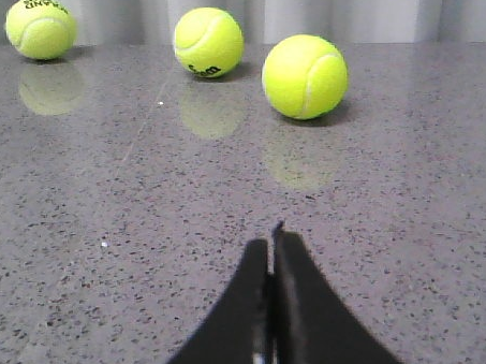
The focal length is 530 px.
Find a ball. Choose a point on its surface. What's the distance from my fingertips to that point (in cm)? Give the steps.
Where the fingertips would meet: pixel (278, 275), depth ≈ 11.7 cm
Ball: pixel (305, 68), depth ≈ 39.5 cm
Forward = object depth - fingertip depth = 39.5 - 11.7 = 27.8 cm
Right of the fingertips ≈ 2.7 cm
Down from the fingertips ≈ -7.8 cm
Straight-line distance = √(forward² + right² + down²) = √(27.8² + 2.7² + (-7.8)²) = 29.0 cm
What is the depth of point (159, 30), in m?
0.670
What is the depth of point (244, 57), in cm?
59.8
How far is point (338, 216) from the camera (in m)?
0.299
